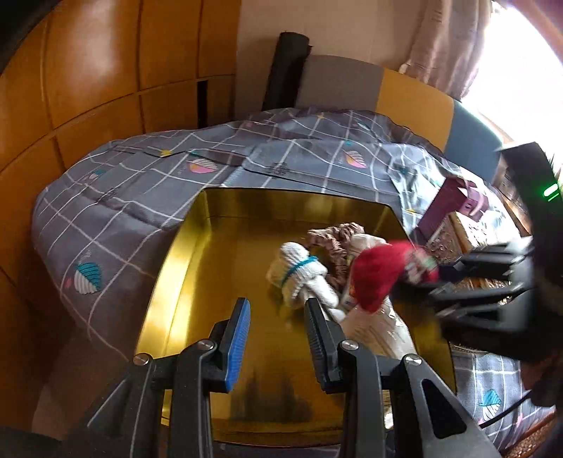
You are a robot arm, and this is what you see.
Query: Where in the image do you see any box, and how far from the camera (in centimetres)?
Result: column 197, row 254, 26.8 centimetres
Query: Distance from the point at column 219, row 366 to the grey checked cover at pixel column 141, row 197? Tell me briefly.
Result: Looks like 38.8 centimetres.
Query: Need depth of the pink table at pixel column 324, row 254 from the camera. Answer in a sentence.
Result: I don't see the pink table anywhere in the frame.
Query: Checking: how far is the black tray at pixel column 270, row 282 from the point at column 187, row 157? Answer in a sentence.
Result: I can't see the black tray here.
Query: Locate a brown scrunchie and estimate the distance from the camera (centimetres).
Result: column 338, row 236, 25.6 centimetres
